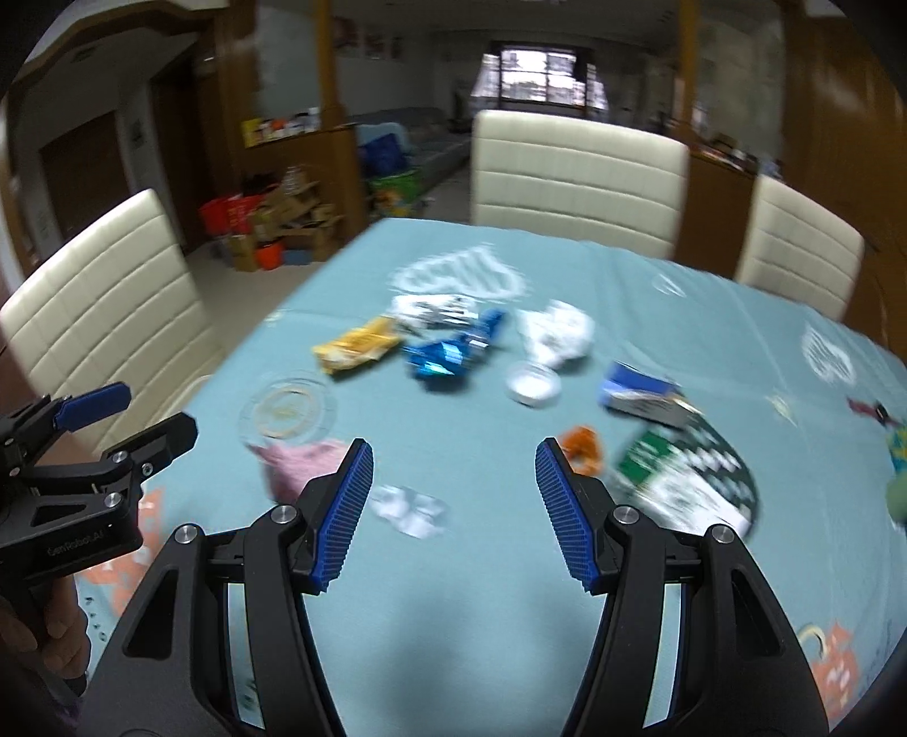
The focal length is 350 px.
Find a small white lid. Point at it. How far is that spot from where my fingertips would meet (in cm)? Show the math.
Where the fingertips would meet: pixel (456, 460), depth ~ 12.9 cm
Small white lid: pixel (533, 386), depth ~ 28.6 cm
Forward = object depth - fingertip depth = 28.6 - 12.9 = 15.7 cm
Right of the fingertips ~ 6.5 cm
Down from the fingertips ~ -1.8 cm
Total distance = sqrt(forward**2 + right**2 + down**2) = sqrt(15.7**2 + 6.5**2 + (-1.8)**2) = 17.1 cm
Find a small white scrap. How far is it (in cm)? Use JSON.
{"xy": [410, 510], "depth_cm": 21.7}
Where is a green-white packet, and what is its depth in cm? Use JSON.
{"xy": [686, 482], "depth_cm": 17.9}
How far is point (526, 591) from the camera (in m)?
0.17
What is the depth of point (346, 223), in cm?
215.4
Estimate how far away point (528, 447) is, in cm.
25.0
